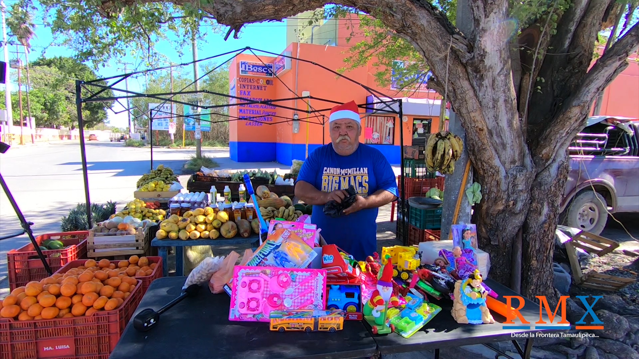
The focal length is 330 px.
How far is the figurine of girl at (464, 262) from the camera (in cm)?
204.5
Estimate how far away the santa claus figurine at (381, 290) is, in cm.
172.7
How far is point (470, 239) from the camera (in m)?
2.297
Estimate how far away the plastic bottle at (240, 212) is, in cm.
421.9
